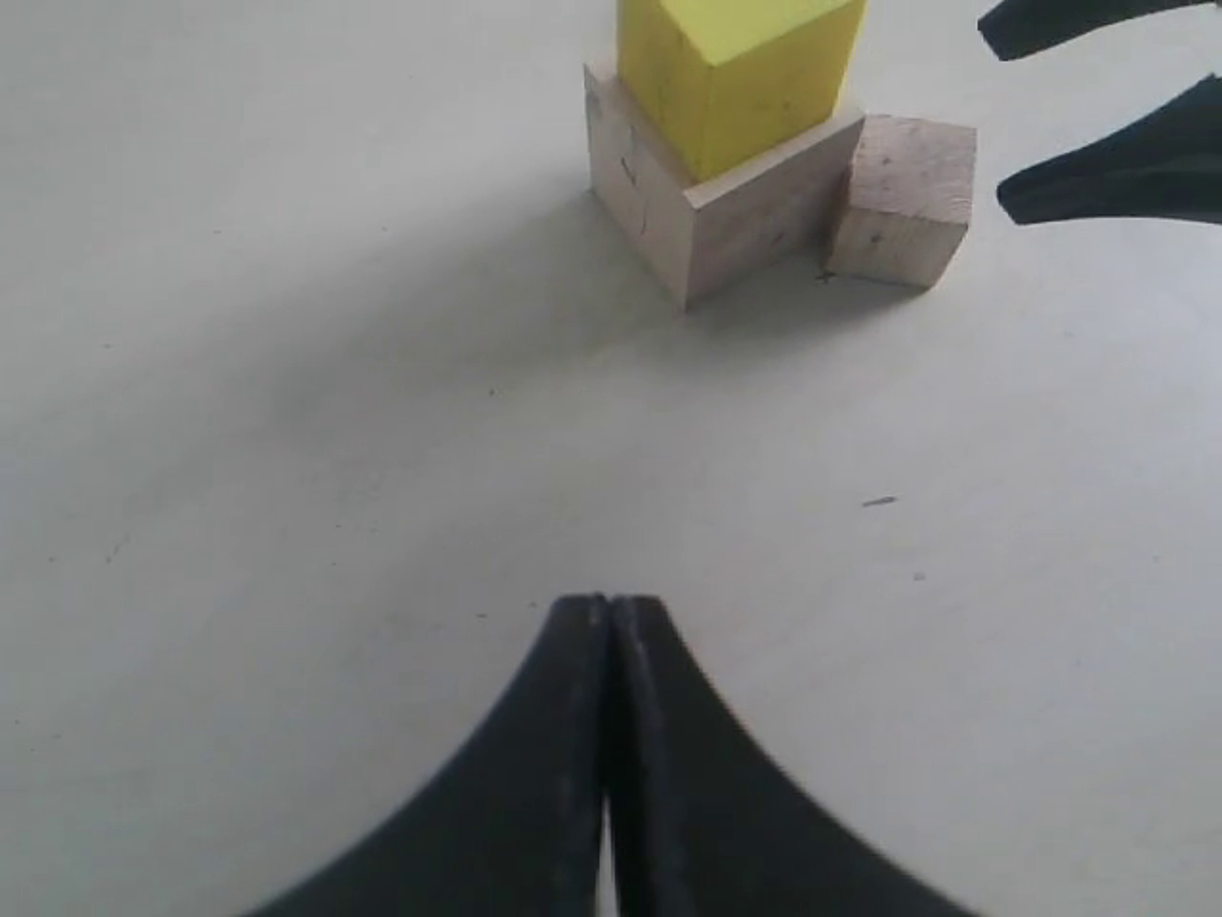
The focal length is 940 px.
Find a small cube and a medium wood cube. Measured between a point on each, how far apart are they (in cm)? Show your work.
Small cube: pixel (905, 218), depth ≈ 37.5 cm
Medium wood cube: pixel (707, 234), depth ≈ 36.4 cm
Difference in the image plane ≈ 8.0 cm
Depth difference = 37.5 - 36.4 = 1.1 cm
Distance = √(difference in the image plane² + depth difference²) = √(8.0² + 1.1²) = 8.1 cm
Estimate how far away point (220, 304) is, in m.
0.423
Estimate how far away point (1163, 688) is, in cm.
34.7
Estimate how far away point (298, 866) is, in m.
0.332
